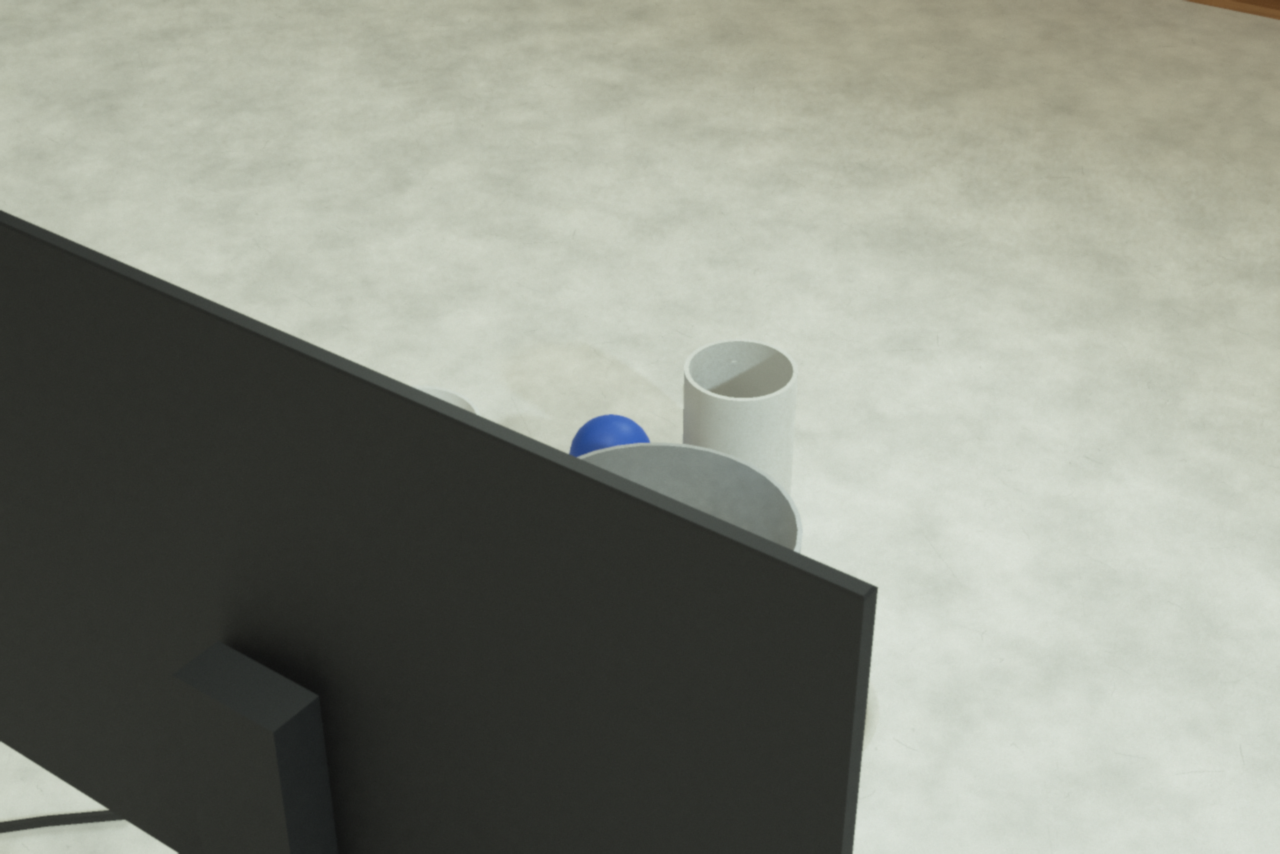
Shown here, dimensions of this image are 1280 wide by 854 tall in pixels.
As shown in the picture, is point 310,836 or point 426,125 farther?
point 426,125

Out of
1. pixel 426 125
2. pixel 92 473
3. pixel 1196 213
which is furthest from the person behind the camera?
pixel 426 125

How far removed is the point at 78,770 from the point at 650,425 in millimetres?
574

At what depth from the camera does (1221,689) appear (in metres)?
1.170

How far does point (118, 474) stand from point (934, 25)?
138.9cm

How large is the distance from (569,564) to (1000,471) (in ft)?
2.547

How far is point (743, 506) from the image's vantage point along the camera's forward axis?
1212mm

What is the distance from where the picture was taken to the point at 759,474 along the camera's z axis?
118.9 cm

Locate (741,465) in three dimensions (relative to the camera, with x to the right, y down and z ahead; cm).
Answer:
(6.2, 2.4, 119.8)

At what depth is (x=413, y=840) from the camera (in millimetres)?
765

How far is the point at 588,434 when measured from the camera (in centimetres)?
129.7

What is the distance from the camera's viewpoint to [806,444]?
137.8cm

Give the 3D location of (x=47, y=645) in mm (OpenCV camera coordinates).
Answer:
(-267, 98, 876)

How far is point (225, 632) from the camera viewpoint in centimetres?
77.6

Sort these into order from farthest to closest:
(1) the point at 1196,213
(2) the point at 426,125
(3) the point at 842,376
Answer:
(2) the point at 426,125 > (1) the point at 1196,213 > (3) the point at 842,376

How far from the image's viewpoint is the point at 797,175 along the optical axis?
1715mm

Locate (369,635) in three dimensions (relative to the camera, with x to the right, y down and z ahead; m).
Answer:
(-0.099, 0.077, 0.715)

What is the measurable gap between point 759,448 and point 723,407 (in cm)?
4.0

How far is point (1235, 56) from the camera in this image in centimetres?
192.7

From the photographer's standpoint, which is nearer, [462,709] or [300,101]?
[462,709]

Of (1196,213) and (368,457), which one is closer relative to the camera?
(368,457)

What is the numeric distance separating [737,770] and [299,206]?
1.130 meters

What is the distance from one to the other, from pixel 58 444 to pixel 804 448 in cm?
68.6
